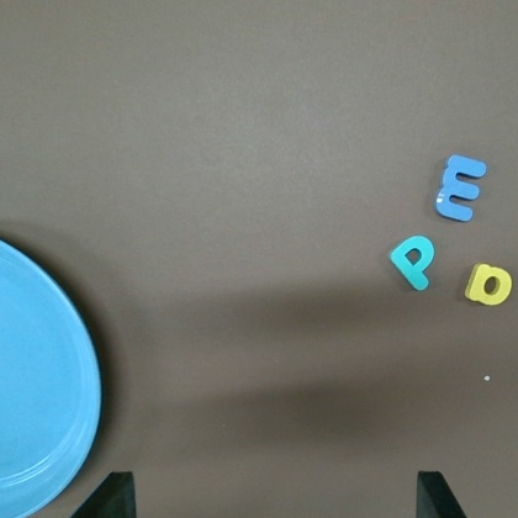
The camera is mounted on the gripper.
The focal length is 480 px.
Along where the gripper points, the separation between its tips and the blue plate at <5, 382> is 140 millimetres.
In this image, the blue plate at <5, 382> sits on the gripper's left.
